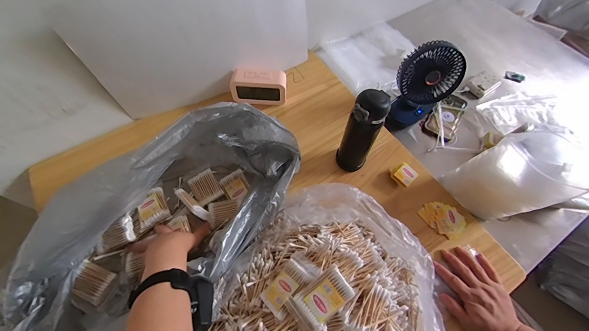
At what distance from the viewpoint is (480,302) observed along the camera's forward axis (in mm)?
473

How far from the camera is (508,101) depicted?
0.779 metres

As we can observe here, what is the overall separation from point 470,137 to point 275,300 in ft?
2.232

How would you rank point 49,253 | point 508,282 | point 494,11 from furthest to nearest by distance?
point 494,11
point 508,282
point 49,253

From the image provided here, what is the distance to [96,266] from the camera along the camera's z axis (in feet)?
1.666

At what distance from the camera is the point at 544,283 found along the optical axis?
0.960m

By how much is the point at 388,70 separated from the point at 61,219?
87.4 centimetres

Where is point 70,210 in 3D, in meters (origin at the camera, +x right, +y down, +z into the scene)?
(-0.338, 0.069, 0.407)

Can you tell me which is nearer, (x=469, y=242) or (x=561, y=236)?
(x=469, y=242)

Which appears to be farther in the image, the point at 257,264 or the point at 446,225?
the point at 446,225

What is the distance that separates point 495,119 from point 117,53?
914 mm

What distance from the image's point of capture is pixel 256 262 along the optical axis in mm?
457

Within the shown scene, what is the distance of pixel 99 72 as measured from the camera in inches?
20.76

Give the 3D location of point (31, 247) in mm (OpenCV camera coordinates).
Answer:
(-391, 122, 401)

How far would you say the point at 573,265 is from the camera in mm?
905

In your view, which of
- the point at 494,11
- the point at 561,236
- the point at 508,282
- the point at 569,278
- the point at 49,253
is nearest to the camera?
the point at 49,253

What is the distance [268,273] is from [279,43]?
0.546 meters

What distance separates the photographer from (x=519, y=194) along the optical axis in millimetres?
496

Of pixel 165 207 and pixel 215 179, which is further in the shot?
pixel 215 179

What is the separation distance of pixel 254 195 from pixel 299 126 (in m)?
0.277

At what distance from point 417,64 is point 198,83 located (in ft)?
1.702

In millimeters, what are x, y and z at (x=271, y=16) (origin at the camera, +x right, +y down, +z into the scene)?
(-55, -353, 641)

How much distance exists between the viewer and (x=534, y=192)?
0.472 meters
